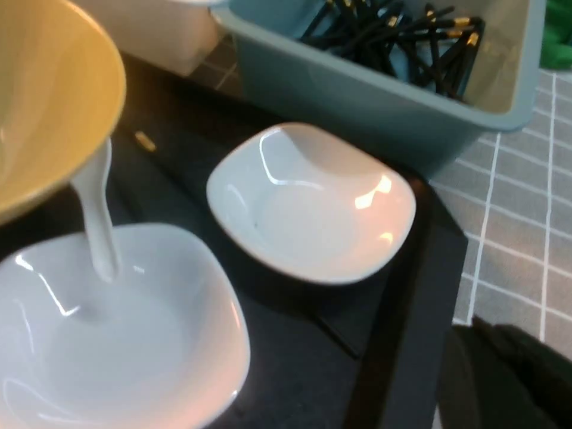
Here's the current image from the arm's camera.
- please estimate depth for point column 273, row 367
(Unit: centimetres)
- 30.5 cm
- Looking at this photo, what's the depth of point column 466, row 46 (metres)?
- 0.558 m
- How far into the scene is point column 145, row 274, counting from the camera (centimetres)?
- 31.2 cm
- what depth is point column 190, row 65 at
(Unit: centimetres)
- 45.5 cm
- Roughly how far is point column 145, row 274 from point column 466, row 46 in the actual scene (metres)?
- 0.417 m
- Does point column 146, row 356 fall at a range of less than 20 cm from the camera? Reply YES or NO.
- NO
